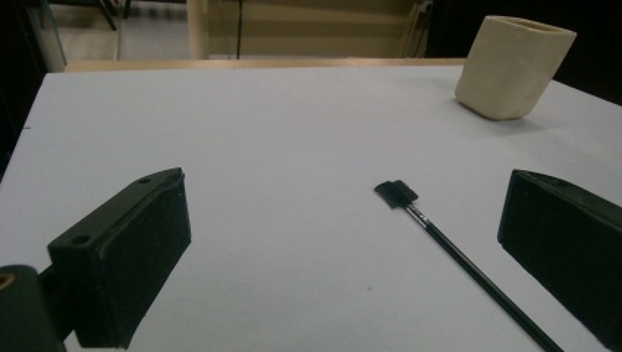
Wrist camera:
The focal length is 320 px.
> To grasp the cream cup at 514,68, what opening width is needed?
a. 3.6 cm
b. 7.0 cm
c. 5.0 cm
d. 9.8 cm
d. 9.8 cm
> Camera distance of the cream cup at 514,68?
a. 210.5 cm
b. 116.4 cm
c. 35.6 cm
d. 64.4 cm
c. 35.6 cm
